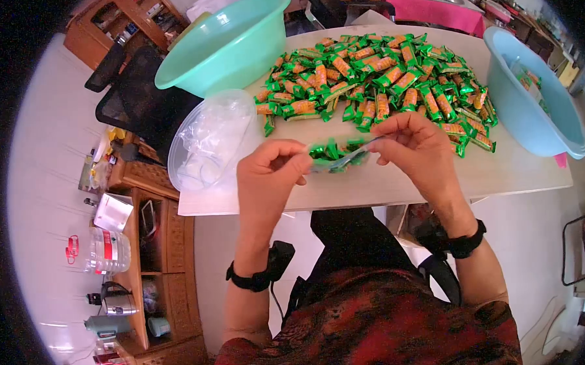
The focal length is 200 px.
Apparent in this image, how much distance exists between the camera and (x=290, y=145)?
0.751 ft

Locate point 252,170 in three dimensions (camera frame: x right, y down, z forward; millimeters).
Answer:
(-43, -13, 213)

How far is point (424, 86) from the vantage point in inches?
10.90

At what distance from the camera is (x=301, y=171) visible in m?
0.229

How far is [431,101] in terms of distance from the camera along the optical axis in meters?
0.280

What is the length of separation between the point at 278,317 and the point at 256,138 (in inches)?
15.27

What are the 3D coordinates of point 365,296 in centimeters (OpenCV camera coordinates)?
(13.2, 21.1, 30.7)

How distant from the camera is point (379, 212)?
94.1 centimetres

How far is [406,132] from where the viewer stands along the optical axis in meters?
0.207

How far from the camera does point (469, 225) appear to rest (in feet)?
0.526

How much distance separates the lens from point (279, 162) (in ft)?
0.805

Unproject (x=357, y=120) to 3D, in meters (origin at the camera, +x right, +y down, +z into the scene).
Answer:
(0.126, -0.124, 0.368)

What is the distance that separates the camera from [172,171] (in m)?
0.376
